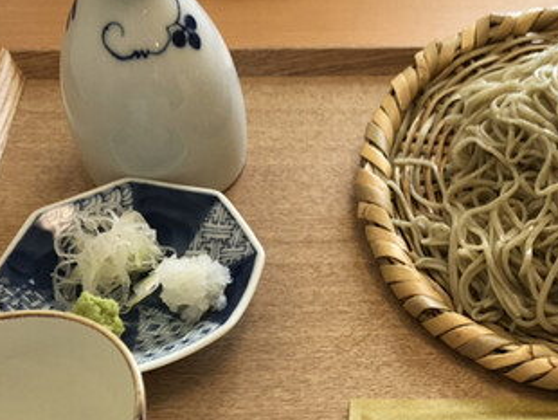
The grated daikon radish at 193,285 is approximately 0.027 m in width.
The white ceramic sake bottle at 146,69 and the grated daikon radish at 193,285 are 0.095 m apart.
